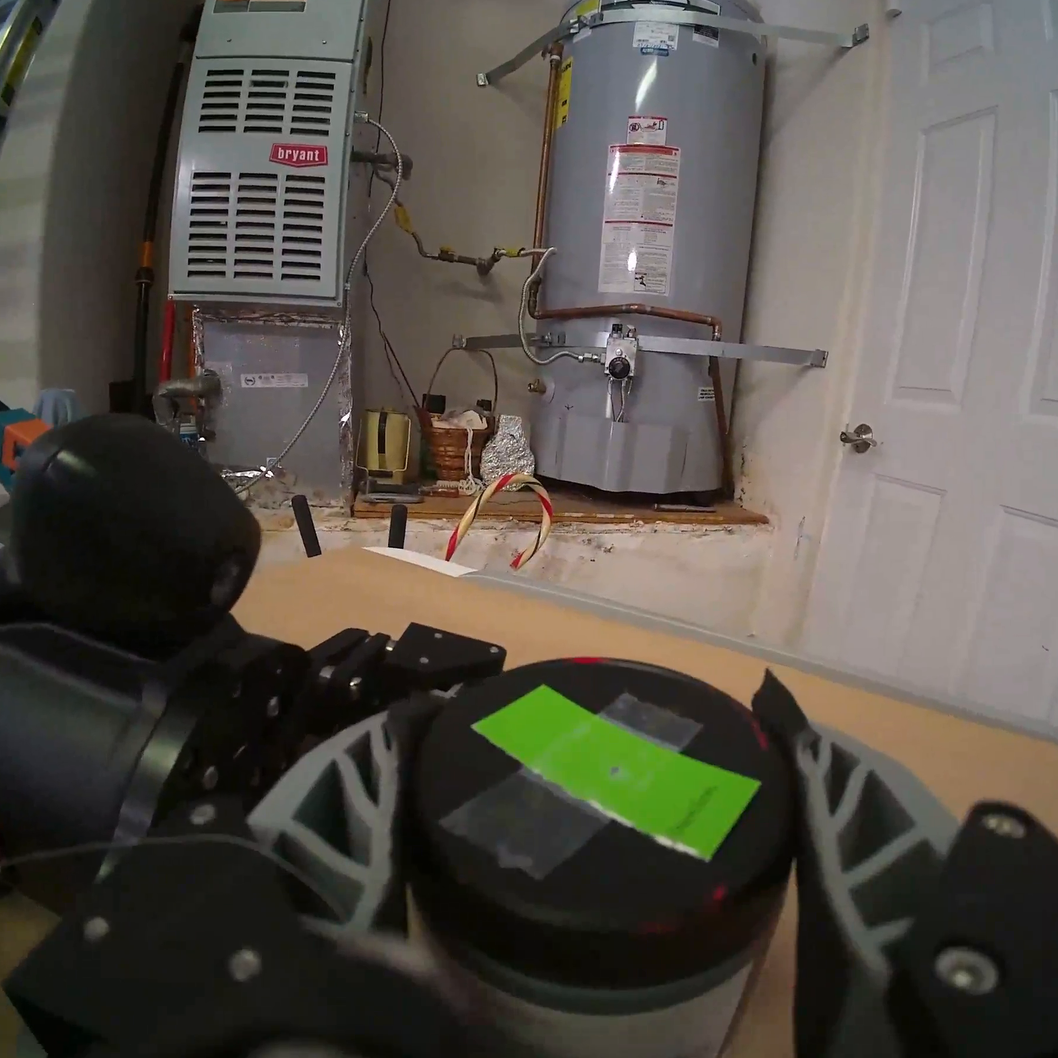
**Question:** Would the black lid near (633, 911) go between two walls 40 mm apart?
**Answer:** no

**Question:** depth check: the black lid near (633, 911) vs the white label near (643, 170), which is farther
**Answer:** white label

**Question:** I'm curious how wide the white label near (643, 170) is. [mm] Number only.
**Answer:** 188

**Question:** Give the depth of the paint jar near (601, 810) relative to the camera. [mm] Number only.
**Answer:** 88

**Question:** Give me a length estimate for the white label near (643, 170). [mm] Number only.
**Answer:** 389

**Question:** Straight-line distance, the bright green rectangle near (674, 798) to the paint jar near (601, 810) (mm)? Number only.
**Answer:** 12

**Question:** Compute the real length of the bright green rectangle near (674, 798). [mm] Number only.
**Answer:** 48

